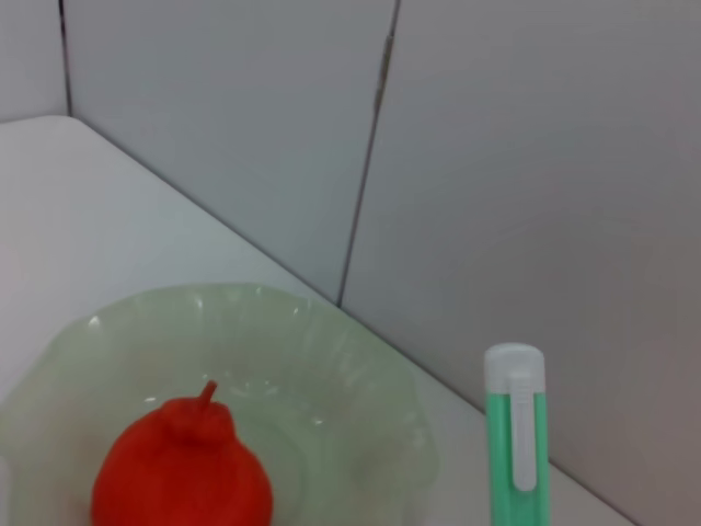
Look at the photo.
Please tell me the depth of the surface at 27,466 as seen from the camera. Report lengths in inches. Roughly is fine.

Looks like 12 inches.

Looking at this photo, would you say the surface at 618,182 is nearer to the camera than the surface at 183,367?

yes

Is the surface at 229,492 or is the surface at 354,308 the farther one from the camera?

The surface at 354,308 is farther.

